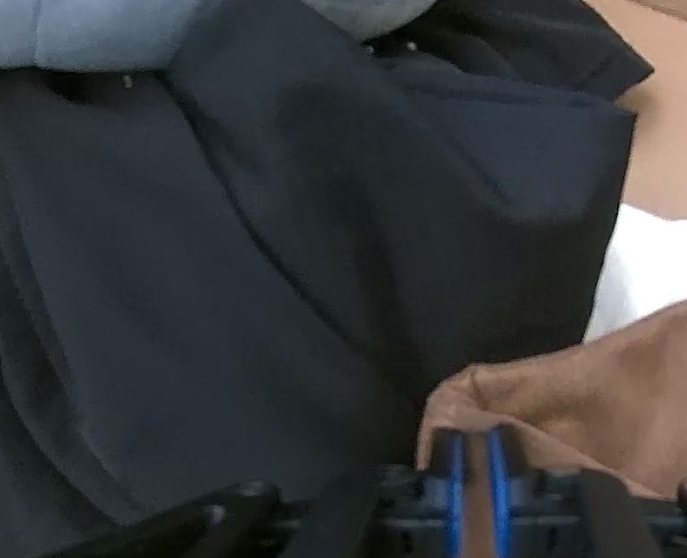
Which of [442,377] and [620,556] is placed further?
[442,377]

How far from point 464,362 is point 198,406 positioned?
60mm

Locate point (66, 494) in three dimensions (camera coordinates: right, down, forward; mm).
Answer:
(-68, 50, 140)

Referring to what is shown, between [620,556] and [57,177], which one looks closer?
[620,556]

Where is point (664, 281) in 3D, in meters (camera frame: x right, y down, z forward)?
(0.110, 0.001, 0.205)

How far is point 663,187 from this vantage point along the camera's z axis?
25.6cm

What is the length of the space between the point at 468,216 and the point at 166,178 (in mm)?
63

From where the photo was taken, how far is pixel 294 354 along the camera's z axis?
0.137 meters

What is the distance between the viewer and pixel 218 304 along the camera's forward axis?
13.3cm

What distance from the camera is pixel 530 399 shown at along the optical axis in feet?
0.478

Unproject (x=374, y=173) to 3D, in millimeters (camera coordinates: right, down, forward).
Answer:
(6, -21, 132)

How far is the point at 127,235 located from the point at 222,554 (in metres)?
0.071

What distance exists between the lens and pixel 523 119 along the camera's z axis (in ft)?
0.461

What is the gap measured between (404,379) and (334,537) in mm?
70

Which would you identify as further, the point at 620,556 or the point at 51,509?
the point at 51,509

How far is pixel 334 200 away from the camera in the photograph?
0.437 ft

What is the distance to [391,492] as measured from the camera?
9.3cm

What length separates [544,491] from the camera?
92 mm

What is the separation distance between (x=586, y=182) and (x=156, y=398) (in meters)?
0.104

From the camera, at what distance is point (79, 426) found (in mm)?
131
